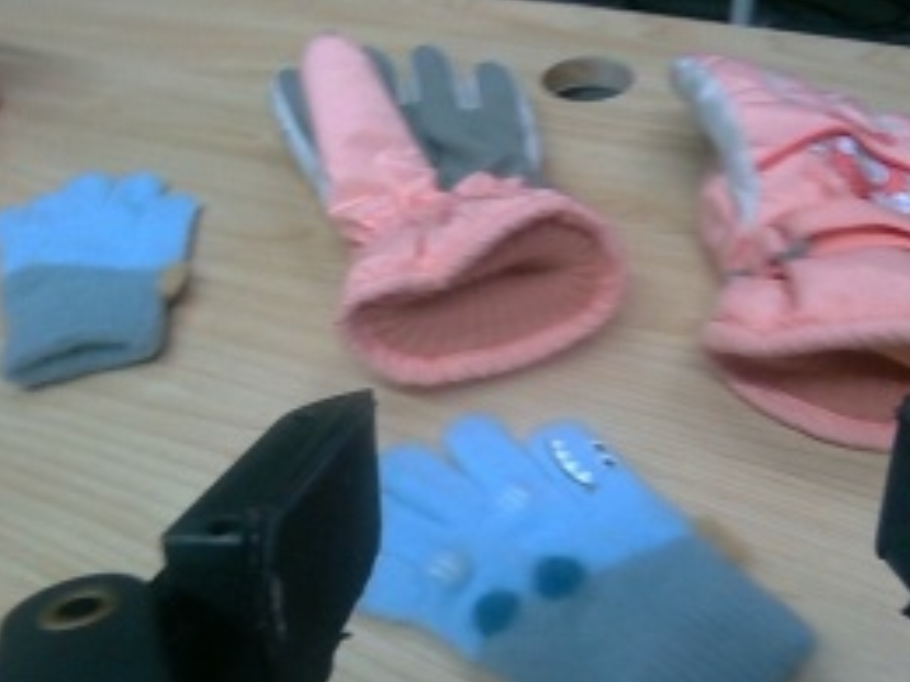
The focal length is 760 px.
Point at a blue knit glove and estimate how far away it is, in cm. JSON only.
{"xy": [96, 243], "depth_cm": 31.8}
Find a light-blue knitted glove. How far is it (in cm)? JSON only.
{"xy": [544, 561], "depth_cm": 21.2}
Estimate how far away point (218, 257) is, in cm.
32.4
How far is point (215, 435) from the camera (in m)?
0.260
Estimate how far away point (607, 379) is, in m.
0.267
